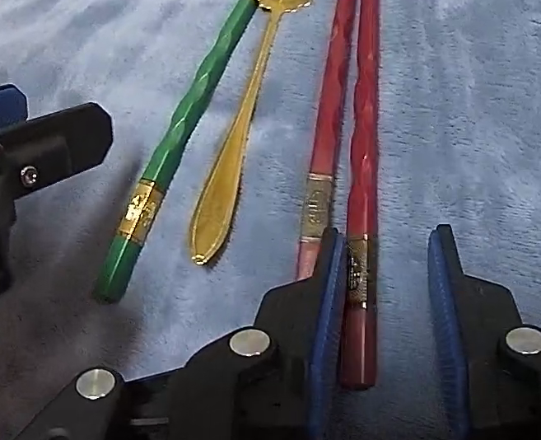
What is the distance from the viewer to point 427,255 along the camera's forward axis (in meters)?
0.123

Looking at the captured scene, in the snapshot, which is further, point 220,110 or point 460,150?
point 220,110

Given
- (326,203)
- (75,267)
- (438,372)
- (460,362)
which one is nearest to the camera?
(460,362)

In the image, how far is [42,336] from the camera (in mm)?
159

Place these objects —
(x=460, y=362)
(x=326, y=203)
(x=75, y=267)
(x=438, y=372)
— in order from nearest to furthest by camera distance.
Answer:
(x=460, y=362) < (x=438, y=372) < (x=326, y=203) < (x=75, y=267)

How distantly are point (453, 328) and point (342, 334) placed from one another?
0.040 m

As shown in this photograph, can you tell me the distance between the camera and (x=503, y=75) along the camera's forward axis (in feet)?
0.448

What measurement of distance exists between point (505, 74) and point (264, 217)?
0.084 meters

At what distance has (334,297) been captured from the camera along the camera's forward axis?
100 millimetres

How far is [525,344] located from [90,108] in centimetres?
12.6

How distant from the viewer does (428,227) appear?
0.129 m

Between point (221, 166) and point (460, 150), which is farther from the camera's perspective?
point (221, 166)

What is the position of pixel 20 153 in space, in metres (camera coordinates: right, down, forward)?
(-0.064, -0.013, 0.117)

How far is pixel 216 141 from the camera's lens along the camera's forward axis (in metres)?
0.163

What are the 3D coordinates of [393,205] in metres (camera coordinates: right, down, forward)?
(0.033, -0.004, 0.135)

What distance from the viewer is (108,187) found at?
0.561 feet

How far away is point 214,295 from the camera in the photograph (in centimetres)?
14.3

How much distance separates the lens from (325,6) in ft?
0.561

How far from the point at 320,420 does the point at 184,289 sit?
78 millimetres

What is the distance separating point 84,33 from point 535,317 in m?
0.207

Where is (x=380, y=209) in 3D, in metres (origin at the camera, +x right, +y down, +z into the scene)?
(0.029, -0.003, 0.136)

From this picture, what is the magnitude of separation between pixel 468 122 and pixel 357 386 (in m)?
0.079
